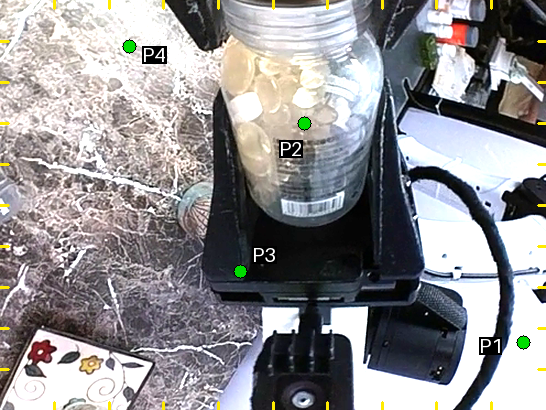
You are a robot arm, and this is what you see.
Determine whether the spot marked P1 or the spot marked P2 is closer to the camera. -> the spot marked P2
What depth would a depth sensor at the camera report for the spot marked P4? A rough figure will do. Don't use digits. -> thirty-six centimetres
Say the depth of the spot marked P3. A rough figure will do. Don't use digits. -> sixteen centimetres
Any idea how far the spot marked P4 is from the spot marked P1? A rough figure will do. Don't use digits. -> seventy-one centimetres
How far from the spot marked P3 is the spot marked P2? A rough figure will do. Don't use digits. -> eight centimetres
